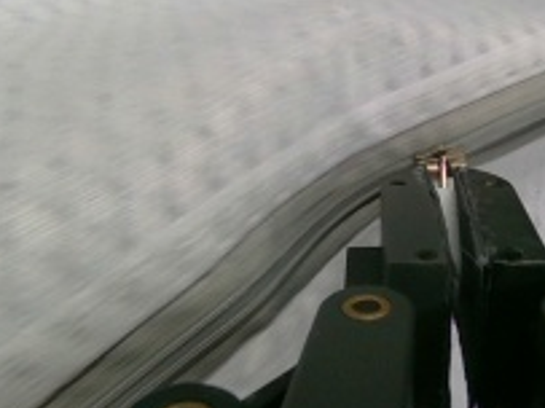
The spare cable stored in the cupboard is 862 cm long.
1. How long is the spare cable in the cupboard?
862 cm
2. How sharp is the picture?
Rather blurry and low in detail
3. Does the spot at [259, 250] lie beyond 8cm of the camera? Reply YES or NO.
YES
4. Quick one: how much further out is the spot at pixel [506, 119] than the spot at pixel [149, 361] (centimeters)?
2.6cm
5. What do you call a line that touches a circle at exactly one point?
A line that touches a circle at exactly one point is called a tangent.
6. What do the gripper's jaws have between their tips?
A small shiny copper-coloured metal piece
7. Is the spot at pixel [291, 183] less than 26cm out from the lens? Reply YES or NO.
YES
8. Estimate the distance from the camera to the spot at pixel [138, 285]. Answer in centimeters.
10.7cm
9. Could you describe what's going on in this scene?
A dark gripper reaches in from the lower right with a small copper-coloured metal piece at its tips. Behind it, a grey band curves diagonally across the view, bordering a large pale, faintly textured surface.
